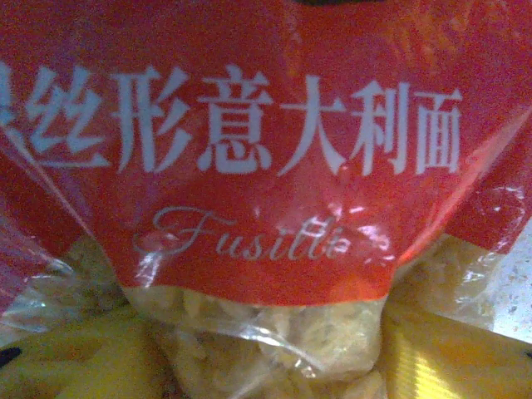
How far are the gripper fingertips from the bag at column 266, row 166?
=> The gap is 5.5 centimetres.
